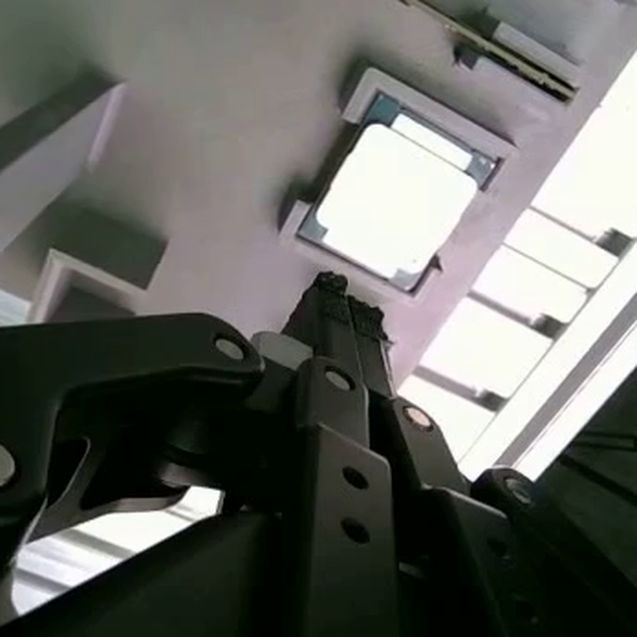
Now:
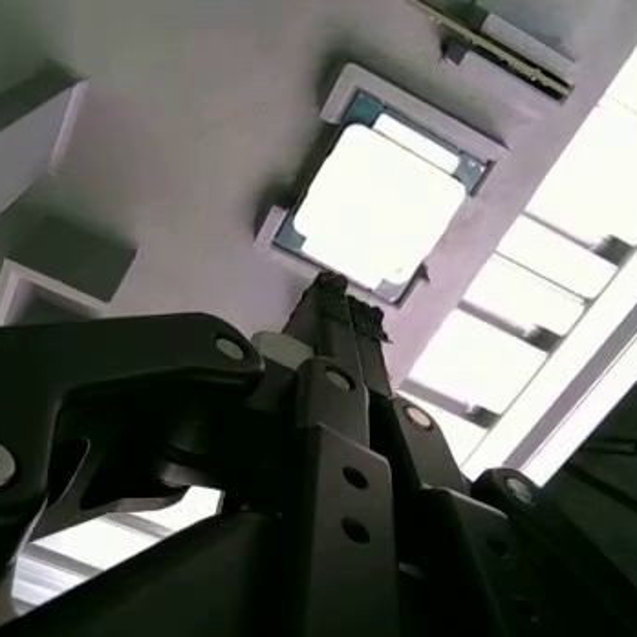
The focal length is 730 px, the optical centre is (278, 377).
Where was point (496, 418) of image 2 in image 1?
[503, 402]
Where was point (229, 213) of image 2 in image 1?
[255, 207]
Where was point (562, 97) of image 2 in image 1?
[567, 99]
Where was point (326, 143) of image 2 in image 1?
[348, 141]
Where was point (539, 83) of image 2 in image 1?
[546, 86]
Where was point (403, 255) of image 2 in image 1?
[418, 246]
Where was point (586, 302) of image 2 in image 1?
[589, 292]
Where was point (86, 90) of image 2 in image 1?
[125, 92]
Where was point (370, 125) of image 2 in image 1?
[389, 124]
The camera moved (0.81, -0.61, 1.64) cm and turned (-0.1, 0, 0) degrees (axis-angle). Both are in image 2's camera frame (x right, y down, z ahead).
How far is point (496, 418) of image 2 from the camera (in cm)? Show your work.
Same point in image 1: (503, 402)
Lens distortion: small
Without the rotation = (503, 402) rotated by (0.1, 0, 0) degrees = (503, 401)
Disparity in y = 401 − 418 = -17 px
Pixels from centre = 401 − 377 = 24 px
Depth = (focal length × move down − pixels from centre × move ahead) ÷ disparity = (730 × (-0.61) − 24 × 1.64) ÷ (-17) = (-445.3 − 39.36) ÷ (-17) = -484.66 ÷ (-17) = 28.5 cm
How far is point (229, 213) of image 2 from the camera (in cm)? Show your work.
Same point in image 1: (255, 207)
Lens distortion: small
Without the rotation = (255, 207) rotated by (0.1, 0, 0) degrees = (255, 206)
Disparity in x = 255 − 229 = 26 px
Pixels from centre = 255 − 278 = -23 px
Depth = (focal length × move right − pixels from centre × move ahead) ÷ disparity = (730 × 0.81 − (-23) × 1.64) ÷ 26 = (591.3 − (-37.72)) ÷ 26 = 629.02 ÷ 26 = 24.2 cm
